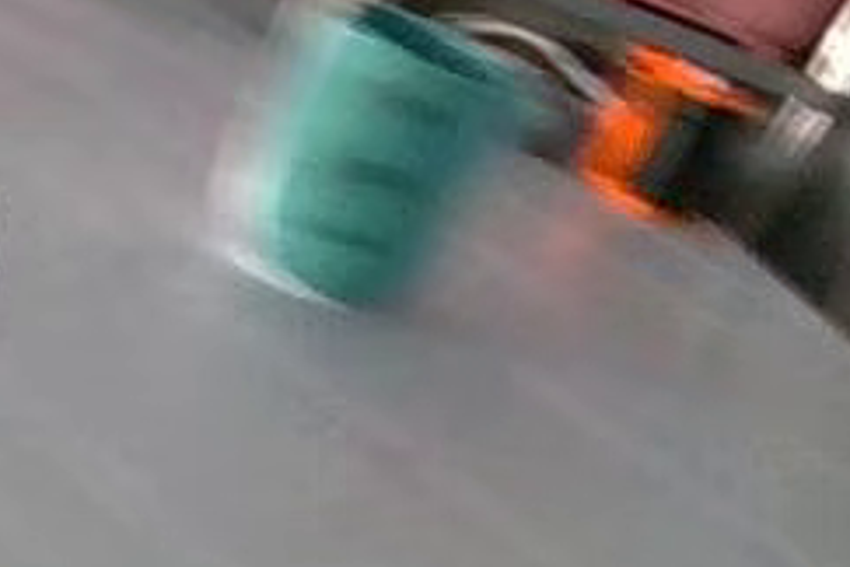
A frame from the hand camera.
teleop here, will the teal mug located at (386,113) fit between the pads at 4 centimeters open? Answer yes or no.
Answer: No.
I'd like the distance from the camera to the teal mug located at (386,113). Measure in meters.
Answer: 0.464 meters.
